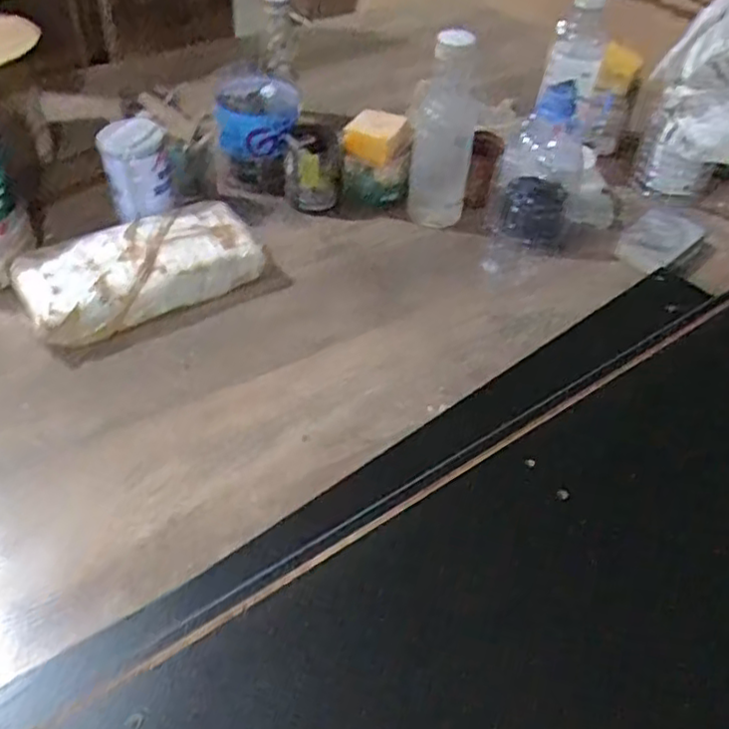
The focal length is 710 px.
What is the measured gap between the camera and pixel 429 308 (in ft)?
2.49

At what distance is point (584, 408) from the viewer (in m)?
0.55

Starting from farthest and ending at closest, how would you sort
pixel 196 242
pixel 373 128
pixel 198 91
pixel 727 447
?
pixel 198 91 > pixel 373 128 > pixel 196 242 > pixel 727 447

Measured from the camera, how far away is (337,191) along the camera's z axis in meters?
0.84

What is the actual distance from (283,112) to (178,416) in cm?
40.3

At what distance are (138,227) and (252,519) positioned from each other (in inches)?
13.24

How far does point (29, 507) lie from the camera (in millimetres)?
549

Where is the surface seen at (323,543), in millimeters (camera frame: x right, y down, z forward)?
(-27, 116, 458)

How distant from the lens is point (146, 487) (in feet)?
1.87

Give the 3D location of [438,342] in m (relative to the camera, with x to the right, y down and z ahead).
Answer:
(0.078, -0.024, 0.740)

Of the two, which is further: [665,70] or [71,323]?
[665,70]

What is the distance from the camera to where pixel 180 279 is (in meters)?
0.69

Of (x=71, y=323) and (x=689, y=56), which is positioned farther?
(x=689, y=56)

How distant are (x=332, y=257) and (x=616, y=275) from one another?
33.0cm

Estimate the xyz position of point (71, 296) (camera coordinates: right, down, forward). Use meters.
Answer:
(-0.270, -0.063, 0.650)

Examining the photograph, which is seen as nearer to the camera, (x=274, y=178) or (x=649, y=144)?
(x=274, y=178)

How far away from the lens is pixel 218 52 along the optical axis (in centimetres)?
125.0

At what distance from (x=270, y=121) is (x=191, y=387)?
1.139 feet

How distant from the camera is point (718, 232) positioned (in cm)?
92.8

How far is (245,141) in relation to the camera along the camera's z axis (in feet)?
2.79

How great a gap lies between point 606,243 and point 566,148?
12.8 centimetres

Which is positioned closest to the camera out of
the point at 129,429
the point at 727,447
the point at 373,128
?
the point at 727,447

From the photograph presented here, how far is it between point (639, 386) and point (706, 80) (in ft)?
1.55
